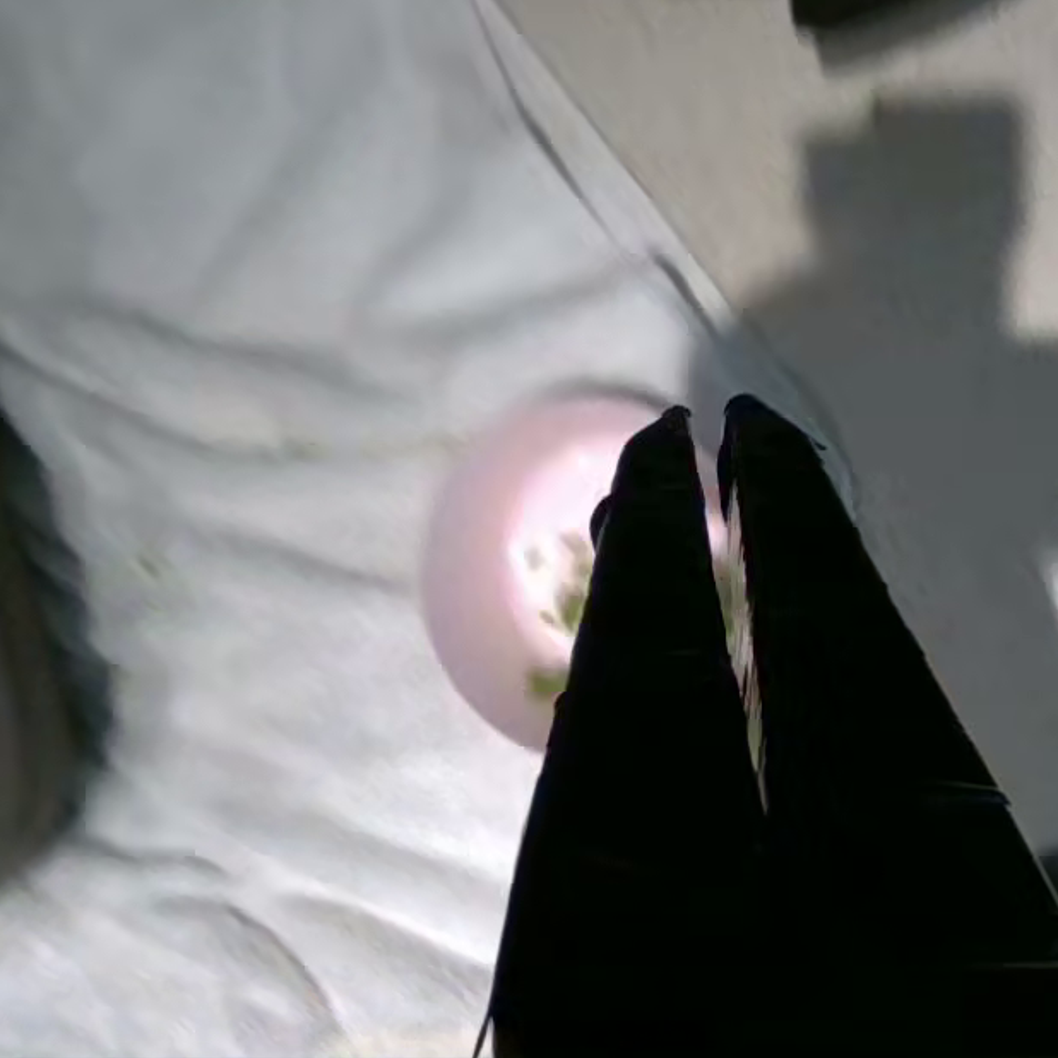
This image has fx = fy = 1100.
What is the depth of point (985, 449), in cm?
36.0
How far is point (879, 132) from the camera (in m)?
0.369
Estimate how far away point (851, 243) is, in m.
0.372
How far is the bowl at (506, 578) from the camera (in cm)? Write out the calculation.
True span ≈ 12.1 cm
Edges: (464, 697), (571, 396)
Span in the image = √((571 − 464)² + (697 − 396)²) = 319 px
Distance = focal length × true span ÷ span in the image = 1100 × 12.1 ÷ 319 = 41.7 cm
